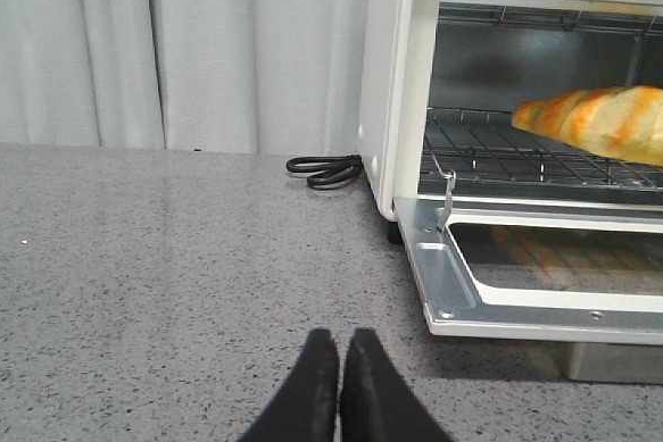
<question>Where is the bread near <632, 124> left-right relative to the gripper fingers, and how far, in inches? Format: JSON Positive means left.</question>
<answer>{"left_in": -8.1}</answer>
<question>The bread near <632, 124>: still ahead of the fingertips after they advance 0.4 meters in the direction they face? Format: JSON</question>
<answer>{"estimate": false}</answer>
